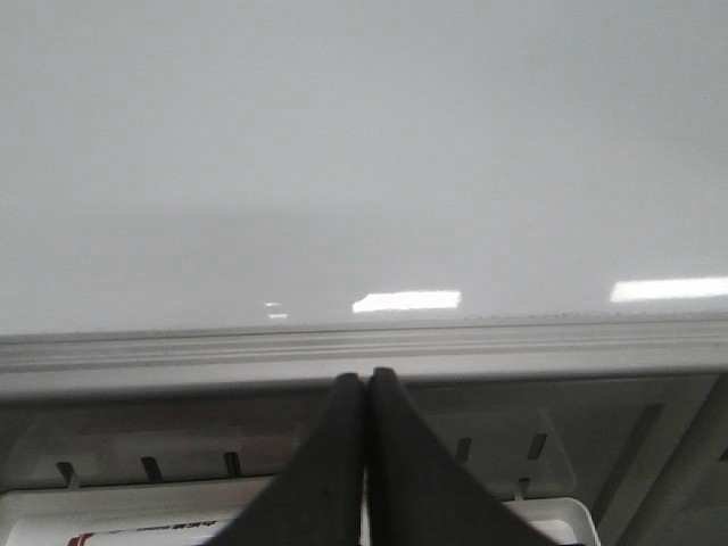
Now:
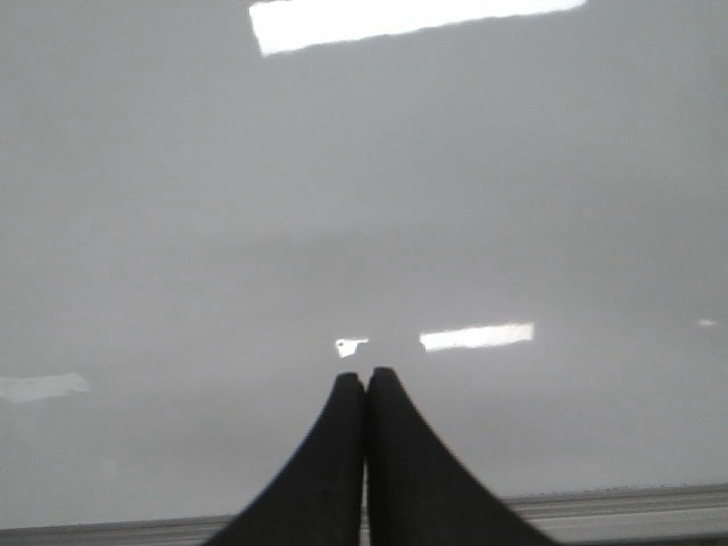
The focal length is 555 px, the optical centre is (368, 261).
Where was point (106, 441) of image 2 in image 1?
out of view
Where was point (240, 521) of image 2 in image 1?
on the gripper
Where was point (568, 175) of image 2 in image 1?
out of view
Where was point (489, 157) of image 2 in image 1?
out of view
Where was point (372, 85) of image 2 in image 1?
out of view
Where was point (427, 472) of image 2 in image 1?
on the gripper
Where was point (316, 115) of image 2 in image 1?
out of view
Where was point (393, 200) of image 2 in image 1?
out of view
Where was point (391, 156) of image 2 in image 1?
out of view
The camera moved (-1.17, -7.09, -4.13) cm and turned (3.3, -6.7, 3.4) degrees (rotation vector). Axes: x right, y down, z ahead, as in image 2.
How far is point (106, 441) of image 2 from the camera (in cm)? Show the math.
Match in image 1: out of view, so can't triangulate
Depth ≈ 29.8 cm
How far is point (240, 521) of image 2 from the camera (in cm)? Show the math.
Match in image 1: it moves with the camera, so can't triangulate
Depth ≈ 6.6 cm
